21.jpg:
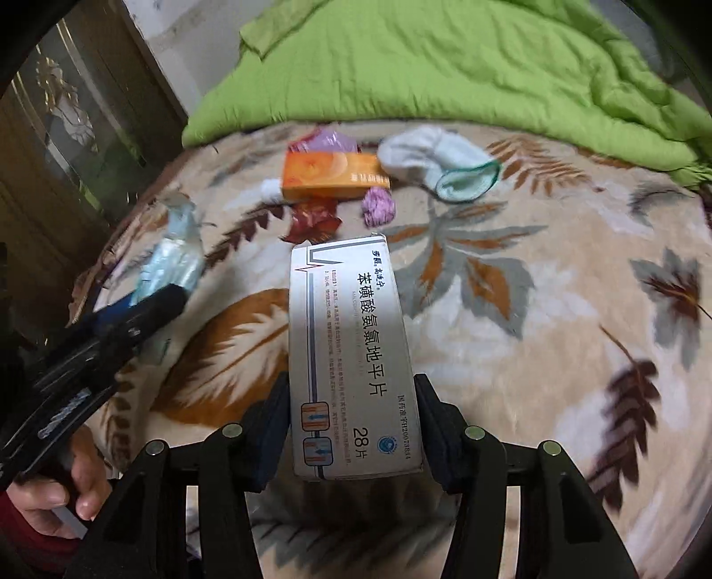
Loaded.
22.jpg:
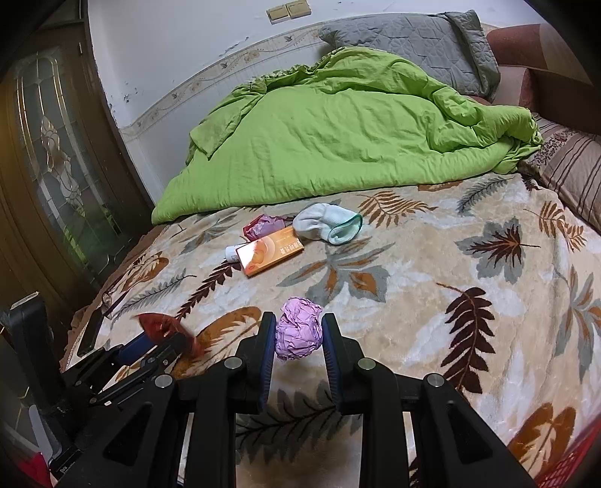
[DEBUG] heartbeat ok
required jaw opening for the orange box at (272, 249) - 50 millimetres
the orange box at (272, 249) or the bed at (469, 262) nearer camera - the bed
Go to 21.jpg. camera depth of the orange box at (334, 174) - 227 millimetres
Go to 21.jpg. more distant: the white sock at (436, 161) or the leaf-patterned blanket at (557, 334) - the white sock
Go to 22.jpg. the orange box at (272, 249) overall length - 98 millimetres
